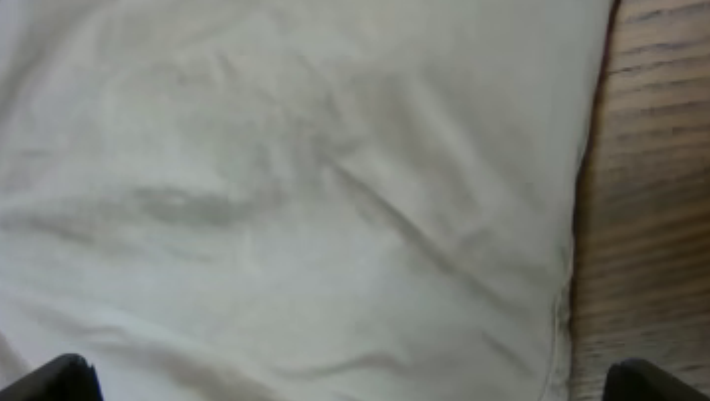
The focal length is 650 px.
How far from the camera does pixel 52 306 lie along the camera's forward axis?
1.006 ft

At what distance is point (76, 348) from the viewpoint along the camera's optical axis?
0.998 feet

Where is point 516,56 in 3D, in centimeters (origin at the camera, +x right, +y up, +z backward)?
(5.1, 4.6, -20.2)

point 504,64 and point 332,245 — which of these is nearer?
point 504,64

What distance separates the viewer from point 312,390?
0.835 feet

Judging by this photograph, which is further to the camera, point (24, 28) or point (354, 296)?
point (24, 28)

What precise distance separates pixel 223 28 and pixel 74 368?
0.585 ft

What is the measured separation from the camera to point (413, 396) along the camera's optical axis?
0.24 metres

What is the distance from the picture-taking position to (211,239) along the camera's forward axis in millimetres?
262

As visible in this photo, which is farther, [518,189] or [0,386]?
[0,386]

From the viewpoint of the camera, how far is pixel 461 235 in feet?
0.72

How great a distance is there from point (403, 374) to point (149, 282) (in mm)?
117

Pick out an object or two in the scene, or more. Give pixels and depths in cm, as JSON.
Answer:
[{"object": "beige cloth", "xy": [254, 100], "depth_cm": 24.4}]

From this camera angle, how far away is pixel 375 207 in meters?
0.23

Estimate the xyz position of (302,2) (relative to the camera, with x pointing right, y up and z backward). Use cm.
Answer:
(-1.9, 7.2, -22.9)

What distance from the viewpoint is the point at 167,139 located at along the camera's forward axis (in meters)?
0.26

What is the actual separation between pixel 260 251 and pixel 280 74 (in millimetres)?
69

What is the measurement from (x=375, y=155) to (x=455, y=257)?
4.4 cm
